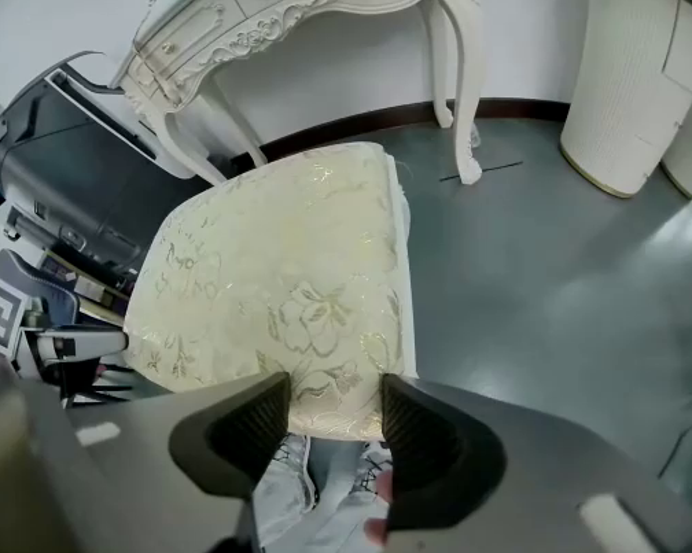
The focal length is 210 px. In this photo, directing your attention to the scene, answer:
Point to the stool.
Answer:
(284,276)

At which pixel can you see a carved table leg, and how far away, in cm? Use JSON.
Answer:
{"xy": [464, 98], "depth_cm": 38.2}

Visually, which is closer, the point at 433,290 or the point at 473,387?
the point at 473,387

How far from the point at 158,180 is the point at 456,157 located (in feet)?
3.511

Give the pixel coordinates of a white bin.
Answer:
[633,70]

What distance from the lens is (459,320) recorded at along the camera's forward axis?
0.476 metres

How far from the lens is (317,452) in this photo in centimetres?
41.8

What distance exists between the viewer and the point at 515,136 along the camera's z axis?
0.630m

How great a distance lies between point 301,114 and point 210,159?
0.542m

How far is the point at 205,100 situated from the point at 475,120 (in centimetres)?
120.9

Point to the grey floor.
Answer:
(544,290)

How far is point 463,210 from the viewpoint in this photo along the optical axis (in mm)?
584

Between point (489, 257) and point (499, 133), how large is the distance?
0.618 m

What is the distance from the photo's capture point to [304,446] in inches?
16.43

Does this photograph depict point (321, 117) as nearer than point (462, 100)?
No

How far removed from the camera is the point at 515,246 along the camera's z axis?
49.1 centimetres

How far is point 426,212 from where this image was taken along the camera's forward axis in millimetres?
623

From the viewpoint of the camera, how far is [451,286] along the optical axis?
1.690ft

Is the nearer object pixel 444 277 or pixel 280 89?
pixel 444 277

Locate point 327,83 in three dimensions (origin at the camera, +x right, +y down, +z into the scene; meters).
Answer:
(-0.073, -0.816, 0.687)

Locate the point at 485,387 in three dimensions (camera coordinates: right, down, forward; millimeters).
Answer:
(321, 255, 397)
